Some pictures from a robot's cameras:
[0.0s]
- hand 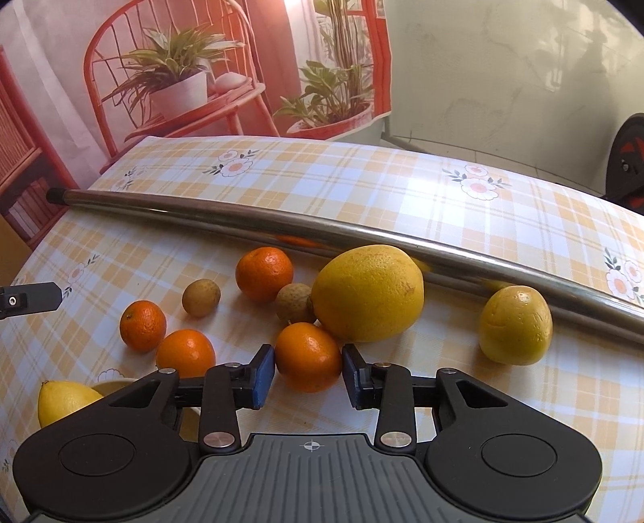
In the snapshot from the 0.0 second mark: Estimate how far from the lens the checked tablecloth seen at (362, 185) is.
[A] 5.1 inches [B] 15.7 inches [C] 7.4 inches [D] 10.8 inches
D
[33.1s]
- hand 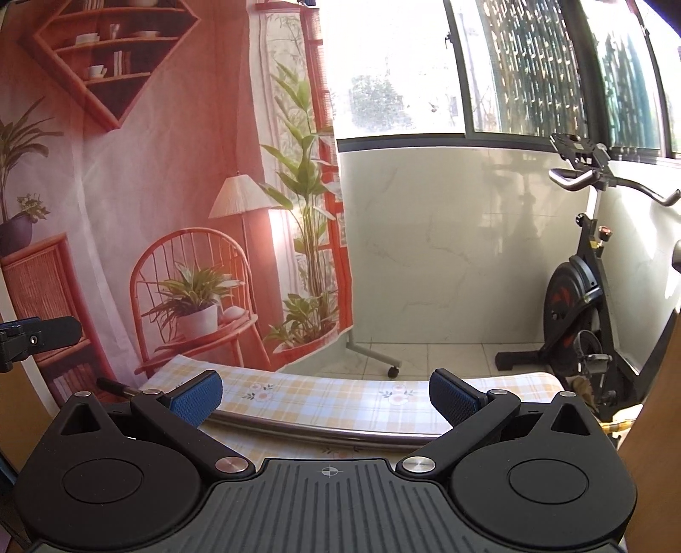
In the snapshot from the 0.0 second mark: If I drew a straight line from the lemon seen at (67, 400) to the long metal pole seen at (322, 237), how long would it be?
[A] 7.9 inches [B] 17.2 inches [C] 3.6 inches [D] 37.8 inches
A
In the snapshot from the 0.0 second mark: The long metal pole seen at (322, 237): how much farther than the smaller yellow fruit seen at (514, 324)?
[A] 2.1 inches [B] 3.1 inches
B
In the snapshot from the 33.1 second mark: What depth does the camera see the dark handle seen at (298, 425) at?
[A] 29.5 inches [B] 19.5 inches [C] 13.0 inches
B
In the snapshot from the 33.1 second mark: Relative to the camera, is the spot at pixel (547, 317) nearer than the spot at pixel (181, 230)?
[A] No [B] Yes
A
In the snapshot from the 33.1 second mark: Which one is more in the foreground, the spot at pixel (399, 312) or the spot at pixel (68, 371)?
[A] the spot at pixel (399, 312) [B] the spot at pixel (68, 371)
B
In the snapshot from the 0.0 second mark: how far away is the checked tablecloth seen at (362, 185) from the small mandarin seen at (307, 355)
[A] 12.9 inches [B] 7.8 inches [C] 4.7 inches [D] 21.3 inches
B
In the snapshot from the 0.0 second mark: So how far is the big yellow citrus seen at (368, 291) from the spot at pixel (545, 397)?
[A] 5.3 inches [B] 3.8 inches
A
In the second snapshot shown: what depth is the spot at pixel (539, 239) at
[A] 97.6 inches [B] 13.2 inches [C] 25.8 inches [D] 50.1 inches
D
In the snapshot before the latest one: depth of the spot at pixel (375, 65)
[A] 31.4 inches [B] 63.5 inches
A
